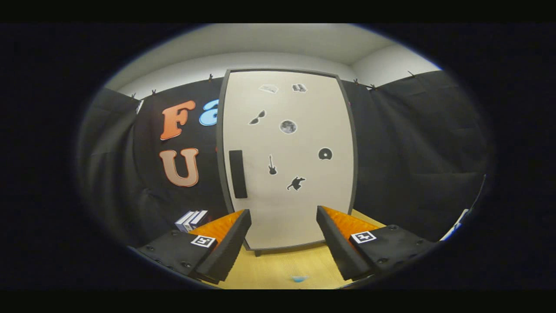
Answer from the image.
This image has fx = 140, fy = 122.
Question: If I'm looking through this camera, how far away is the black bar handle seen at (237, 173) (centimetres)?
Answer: 32.9cm.

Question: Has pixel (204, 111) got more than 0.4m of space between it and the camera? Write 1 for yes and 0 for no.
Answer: 1

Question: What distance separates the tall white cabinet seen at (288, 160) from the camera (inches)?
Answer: 14.5in.

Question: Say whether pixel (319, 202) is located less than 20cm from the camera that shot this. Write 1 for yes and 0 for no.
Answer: 0

